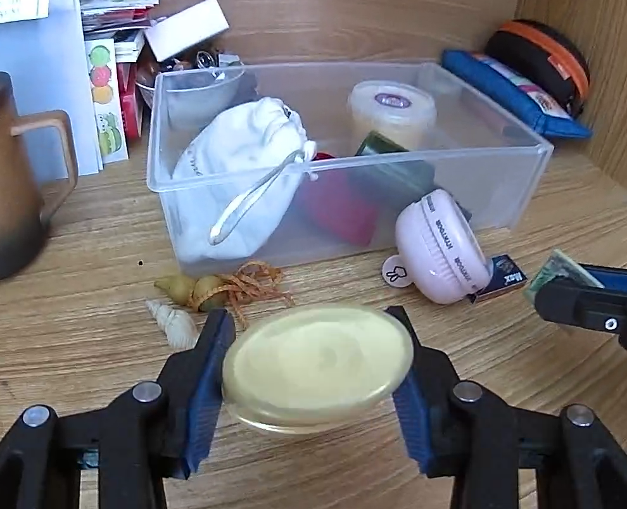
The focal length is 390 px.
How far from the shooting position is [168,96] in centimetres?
28.2

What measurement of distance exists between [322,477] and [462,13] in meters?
0.543

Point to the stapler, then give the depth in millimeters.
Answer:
[560, 273], 155 millimeters

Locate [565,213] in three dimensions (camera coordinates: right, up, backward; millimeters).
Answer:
(238, 33, -310)

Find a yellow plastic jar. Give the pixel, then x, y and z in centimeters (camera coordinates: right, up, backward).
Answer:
(317,366), at (0.1, -2.8, -9.6)

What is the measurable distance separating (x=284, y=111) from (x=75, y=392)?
7.71 inches

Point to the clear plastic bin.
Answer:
[500, 156]

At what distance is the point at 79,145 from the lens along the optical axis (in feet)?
0.882

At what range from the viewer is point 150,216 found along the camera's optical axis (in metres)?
0.257

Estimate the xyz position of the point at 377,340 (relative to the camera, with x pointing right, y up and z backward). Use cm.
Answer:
(1.7, -2.3, -10.0)

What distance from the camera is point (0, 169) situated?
161mm

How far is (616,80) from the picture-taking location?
32.9 cm

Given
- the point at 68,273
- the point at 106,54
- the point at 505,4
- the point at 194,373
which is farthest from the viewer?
the point at 505,4

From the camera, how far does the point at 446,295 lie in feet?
0.647

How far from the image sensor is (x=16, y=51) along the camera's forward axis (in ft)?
0.644

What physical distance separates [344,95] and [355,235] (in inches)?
6.24

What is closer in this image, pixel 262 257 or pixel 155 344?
pixel 155 344

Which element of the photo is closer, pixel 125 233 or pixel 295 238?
pixel 295 238

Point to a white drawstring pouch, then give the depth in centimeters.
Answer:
(246, 171), 17.4 centimeters

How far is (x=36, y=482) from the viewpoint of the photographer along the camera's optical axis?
4.8 cm

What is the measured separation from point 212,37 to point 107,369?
0.932ft

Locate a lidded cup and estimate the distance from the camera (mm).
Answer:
(392, 111), 260 mm
